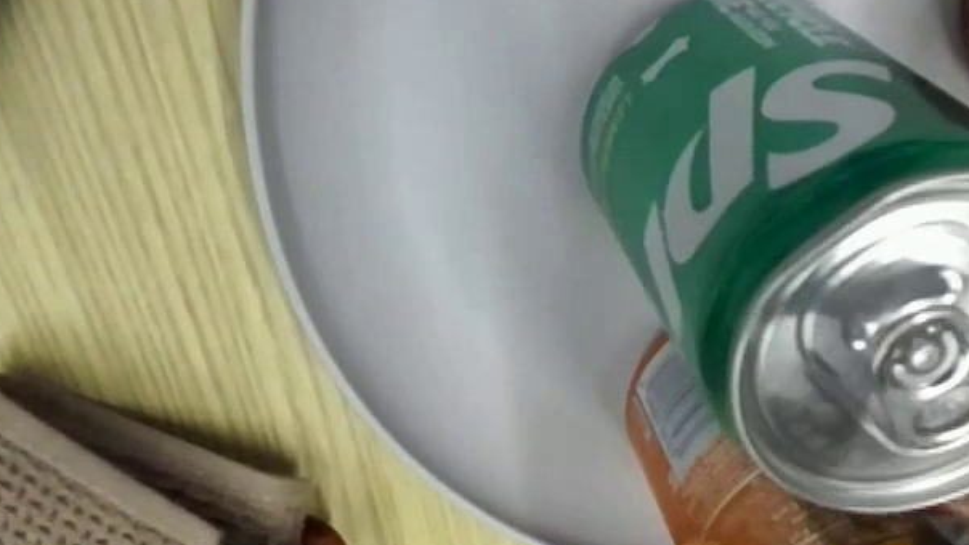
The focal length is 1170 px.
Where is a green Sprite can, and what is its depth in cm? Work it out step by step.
Pixel: (870, 255)
Edges: (699, 378), (968, 110)
Apparent size = √((968 − 699)² + (378 − 110)²) = 380 px
Physical size ≈ 5.2 cm
Distance = focal length × physical size / apparent size = 1170 × 5.2 / 380 = 16.0 cm
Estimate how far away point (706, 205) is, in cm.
17.6
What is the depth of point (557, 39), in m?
0.240
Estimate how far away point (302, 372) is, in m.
0.282
